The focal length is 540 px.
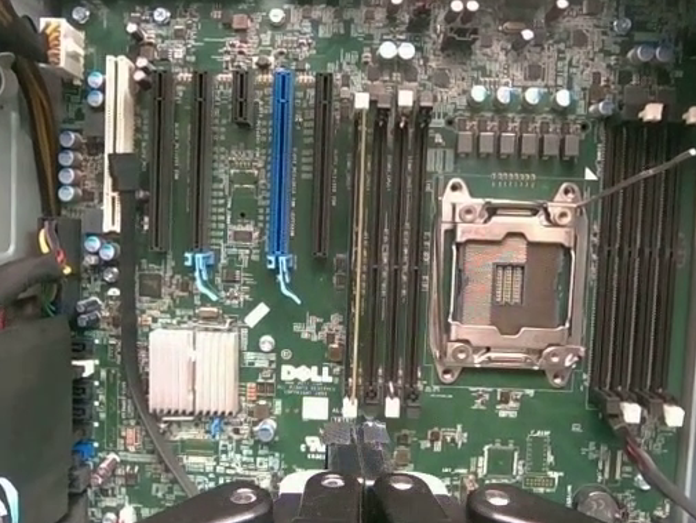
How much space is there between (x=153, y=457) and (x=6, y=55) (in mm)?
206

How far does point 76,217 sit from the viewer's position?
274 mm

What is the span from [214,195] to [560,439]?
21.8cm

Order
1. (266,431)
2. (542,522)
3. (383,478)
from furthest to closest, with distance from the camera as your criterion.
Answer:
(266,431)
(383,478)
(542,522)

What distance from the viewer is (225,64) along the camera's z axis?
0.271 metres

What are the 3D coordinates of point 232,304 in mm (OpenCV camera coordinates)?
(-60, 22, 278)

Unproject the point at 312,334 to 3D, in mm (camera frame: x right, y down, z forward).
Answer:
(-19, 38, 280)

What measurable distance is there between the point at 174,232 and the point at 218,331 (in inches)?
2.20

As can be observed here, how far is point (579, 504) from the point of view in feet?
0.926

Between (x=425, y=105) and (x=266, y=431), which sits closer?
(x=425, y=105)

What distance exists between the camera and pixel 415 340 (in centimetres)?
27.7

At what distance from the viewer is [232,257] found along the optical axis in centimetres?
27.7

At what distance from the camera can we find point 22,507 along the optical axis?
0.217 m

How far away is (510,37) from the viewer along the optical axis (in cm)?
27.3

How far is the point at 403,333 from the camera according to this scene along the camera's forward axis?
27.7 cm

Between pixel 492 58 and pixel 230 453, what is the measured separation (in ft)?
0.794

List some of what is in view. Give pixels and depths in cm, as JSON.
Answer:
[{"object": "CPU socket", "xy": [507, 283], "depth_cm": 27.7}, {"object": "motherboard", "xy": [237, 195], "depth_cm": 27.5}]

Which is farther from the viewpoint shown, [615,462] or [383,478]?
[615,462]
